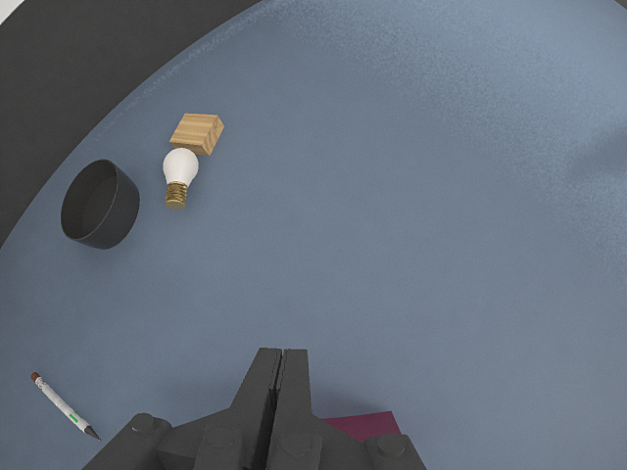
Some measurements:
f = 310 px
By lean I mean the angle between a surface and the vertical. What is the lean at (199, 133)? About 90 deg.
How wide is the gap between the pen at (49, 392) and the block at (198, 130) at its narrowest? About 26 cm.
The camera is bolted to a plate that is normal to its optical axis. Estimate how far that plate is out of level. About 20 deg.
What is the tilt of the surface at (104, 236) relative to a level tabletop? About 88 deg.
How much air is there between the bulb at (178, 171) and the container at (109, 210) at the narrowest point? About 4 cm.
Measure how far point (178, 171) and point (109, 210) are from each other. About 7 cm.
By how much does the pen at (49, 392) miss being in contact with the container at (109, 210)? About 15 cm.
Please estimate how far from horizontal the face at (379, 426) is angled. About 90 deg.
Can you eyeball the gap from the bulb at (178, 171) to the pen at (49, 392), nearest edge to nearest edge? About 21 cm.
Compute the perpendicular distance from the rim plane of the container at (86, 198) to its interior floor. About 3 cm.
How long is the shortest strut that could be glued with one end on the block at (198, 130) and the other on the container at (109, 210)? About 5 cm.
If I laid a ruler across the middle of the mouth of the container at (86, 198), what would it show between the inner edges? About 8 cm.
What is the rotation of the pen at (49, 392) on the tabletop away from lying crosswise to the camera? About 18 deg.
